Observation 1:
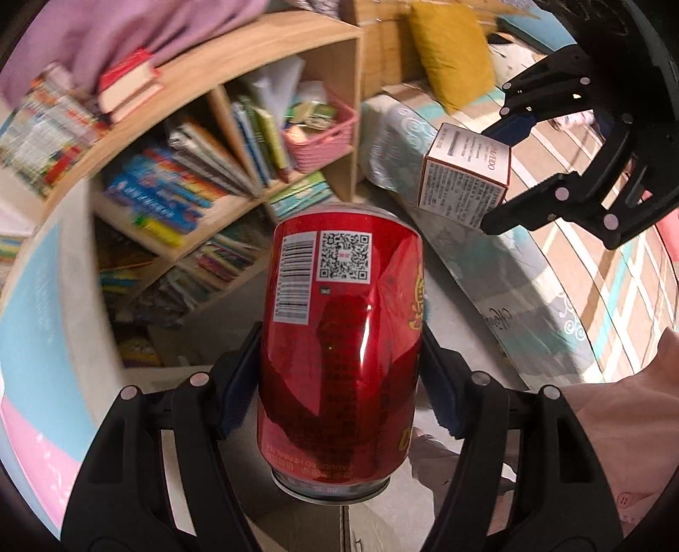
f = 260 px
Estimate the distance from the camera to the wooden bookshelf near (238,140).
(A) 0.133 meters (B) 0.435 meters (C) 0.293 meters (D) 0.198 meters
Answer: B
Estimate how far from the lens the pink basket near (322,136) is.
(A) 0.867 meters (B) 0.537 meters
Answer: B
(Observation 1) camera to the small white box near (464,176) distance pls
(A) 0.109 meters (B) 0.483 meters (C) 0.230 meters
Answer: A
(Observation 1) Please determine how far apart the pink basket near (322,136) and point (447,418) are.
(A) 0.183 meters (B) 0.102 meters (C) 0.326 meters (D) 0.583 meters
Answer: D
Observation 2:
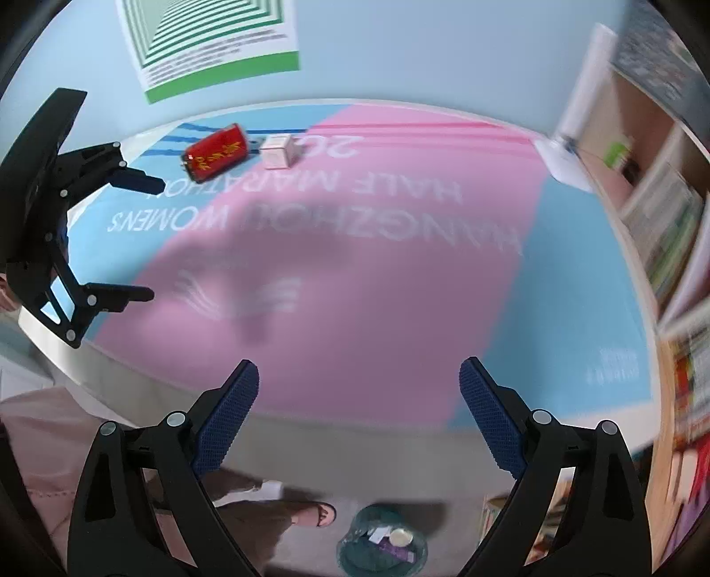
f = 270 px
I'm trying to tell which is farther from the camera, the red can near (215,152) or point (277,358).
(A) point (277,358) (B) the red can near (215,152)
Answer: B
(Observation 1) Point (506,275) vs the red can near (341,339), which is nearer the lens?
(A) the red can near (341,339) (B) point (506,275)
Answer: A
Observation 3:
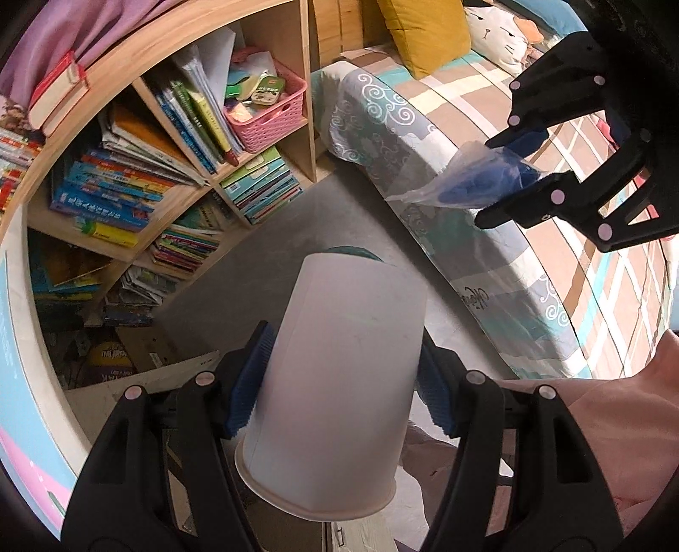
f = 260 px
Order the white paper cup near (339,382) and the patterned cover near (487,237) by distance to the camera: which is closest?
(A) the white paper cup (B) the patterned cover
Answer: A
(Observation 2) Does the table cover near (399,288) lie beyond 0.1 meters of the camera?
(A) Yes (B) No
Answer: A
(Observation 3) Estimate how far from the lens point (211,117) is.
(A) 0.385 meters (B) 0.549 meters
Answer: A
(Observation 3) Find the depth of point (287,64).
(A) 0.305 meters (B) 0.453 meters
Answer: B
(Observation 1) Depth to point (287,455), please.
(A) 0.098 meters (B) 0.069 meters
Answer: B
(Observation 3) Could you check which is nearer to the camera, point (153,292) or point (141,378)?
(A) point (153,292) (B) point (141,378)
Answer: B
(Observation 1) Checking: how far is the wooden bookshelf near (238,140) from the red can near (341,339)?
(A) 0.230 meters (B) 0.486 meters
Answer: B
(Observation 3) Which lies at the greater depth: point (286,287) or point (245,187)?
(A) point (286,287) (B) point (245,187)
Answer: A
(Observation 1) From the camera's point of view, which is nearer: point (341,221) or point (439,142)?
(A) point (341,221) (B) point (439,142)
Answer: A
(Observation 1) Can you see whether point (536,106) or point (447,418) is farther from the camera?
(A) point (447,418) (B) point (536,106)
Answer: B
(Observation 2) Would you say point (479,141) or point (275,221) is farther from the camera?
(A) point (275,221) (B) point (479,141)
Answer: B
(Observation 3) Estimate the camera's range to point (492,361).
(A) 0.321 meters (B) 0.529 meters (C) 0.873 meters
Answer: C
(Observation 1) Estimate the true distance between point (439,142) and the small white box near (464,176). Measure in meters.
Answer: 0.024 meters.
